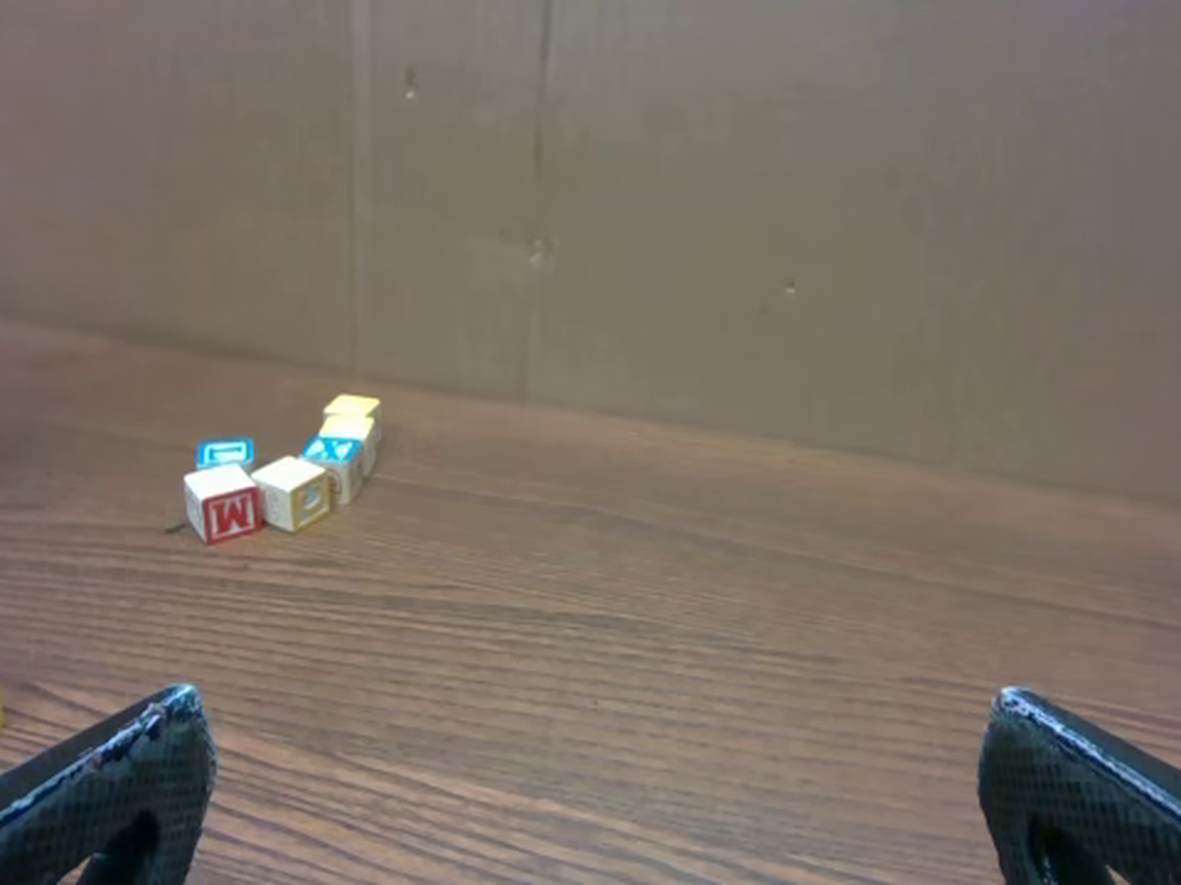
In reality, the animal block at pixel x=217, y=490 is 4 cm wide.
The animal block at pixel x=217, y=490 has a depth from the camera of 43 cm.
